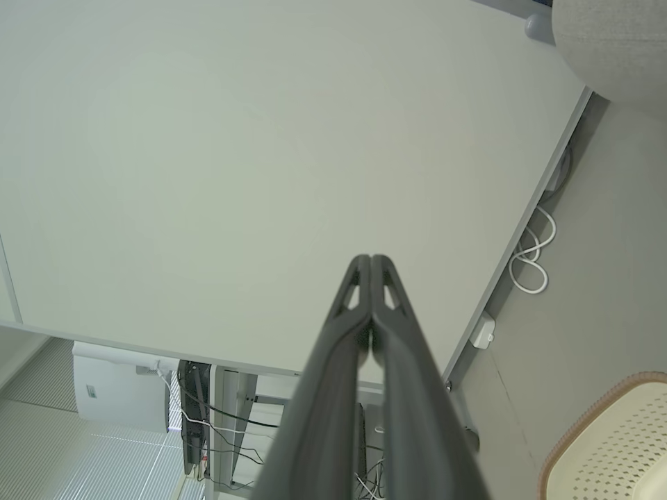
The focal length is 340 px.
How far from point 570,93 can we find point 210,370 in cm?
118.3

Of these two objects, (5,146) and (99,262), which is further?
(99,262)

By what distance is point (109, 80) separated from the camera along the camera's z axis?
65.8 cm

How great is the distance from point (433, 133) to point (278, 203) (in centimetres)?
36.0

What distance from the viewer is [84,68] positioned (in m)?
0.650

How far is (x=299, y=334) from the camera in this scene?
955mm

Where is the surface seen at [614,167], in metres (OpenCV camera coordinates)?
(0.544, -0.161, 0.592)

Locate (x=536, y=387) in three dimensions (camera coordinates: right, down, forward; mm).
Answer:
(449, 306, 704)

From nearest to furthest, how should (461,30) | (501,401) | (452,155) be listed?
1. (461,30)
2. (452,155)
3. (501,401)

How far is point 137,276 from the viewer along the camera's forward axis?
884 mm

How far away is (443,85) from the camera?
2.053 ft

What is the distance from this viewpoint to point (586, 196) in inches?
25.81

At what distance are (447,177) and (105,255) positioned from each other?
810 millimetres

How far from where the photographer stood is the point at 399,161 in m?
0.703

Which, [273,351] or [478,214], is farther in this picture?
[273,351]

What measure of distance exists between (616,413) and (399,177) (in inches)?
21.24

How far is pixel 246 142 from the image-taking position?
70.5 centimetres

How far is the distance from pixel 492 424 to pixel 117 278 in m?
1.016

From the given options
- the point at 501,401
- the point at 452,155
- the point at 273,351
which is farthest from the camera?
the point at 273,351

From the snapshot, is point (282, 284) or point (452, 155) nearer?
point (452, 155)

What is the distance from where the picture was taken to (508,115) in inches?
25.24

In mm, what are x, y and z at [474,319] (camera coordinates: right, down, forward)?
(385, 190, 894)

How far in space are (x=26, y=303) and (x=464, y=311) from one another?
45.16 inches
